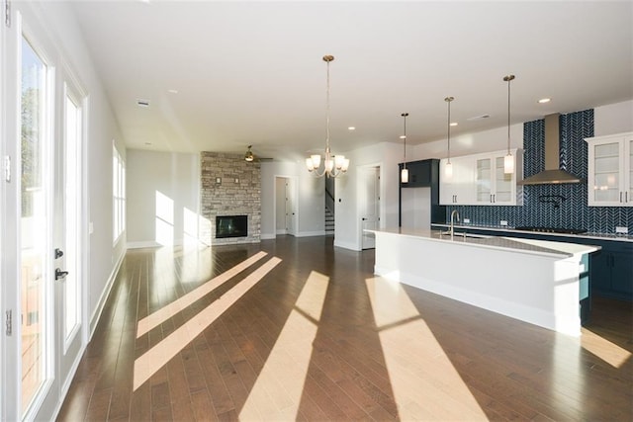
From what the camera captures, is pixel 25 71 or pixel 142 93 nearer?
pixel 25 71

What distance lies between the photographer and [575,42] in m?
3.00

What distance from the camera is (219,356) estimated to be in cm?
282

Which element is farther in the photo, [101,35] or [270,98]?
[270,98]

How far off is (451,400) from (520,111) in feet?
16.1

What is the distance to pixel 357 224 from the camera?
28.1ft

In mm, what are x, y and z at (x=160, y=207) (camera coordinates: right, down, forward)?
(-4735, -120, 9445)

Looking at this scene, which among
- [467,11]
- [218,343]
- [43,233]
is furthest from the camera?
[218,343]

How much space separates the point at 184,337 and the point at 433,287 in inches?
138

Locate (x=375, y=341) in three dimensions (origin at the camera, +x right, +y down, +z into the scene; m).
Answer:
(0.59, 1.30, 3.10)

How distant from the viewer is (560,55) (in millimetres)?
3279

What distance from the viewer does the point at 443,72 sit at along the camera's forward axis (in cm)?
370

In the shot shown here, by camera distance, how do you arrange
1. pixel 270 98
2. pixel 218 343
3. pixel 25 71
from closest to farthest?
pixel 25 71 → pixel 218 343 → pixel 270 98

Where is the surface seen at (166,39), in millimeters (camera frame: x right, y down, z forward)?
(-1421, -1632, 2947)

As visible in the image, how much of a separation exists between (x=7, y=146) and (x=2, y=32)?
476mm

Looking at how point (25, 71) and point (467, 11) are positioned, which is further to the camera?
point (467, 11)

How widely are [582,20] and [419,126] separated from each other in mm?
3496

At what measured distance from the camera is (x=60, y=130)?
2.23 metres

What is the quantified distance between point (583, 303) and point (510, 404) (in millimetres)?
2081

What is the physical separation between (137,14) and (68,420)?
3039 mm

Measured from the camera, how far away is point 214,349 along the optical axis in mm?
2949

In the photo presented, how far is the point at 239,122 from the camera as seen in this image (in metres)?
5.89

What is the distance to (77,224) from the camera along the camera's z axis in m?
2.84
